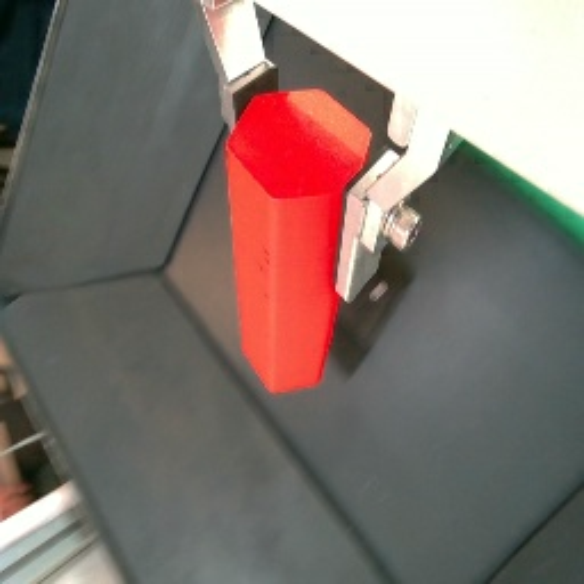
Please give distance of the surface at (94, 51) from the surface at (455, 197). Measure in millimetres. Looks like 432mm.
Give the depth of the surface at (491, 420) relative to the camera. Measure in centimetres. I'd estimate 36.0cm.
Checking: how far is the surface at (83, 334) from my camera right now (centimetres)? 49.6cm.
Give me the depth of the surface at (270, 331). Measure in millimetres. Its depth is about 150mm.
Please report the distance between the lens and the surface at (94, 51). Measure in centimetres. The camera is 42.1cm from the surface at (94, 51).
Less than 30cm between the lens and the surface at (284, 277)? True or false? True.
